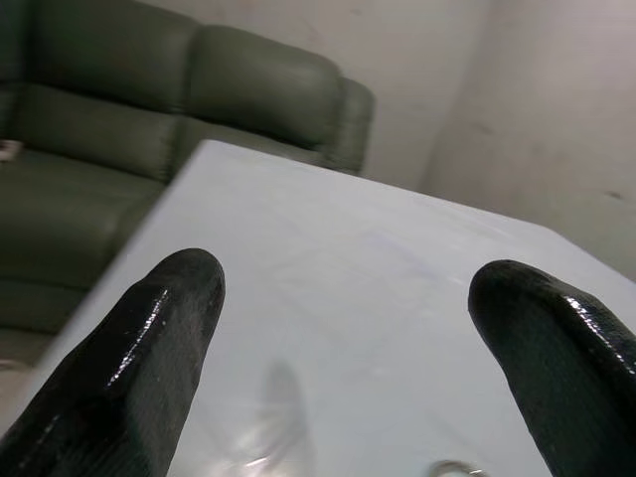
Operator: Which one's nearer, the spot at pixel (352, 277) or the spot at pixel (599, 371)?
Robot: spot at pixel (599, 371)
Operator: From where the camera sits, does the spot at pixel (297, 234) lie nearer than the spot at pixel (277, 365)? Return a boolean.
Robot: false
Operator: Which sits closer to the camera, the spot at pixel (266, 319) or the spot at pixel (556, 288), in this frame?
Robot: spot at pixel (556, 288)
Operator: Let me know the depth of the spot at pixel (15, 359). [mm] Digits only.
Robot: 939
